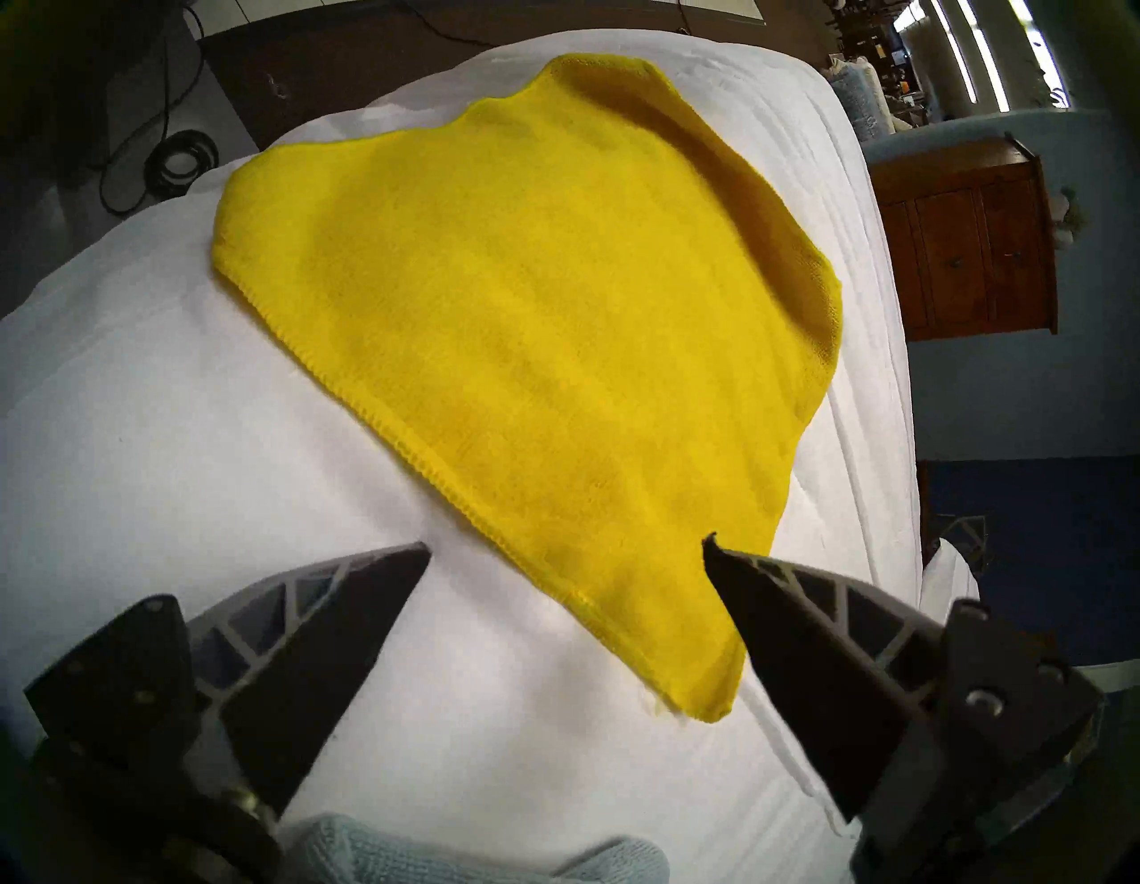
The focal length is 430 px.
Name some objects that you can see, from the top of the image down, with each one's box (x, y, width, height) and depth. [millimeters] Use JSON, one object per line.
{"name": "yellow cloth", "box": [213, 55, 628, 666], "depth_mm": 144}
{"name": "gray pillow", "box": [828, 64, 65, 78], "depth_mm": 2455}

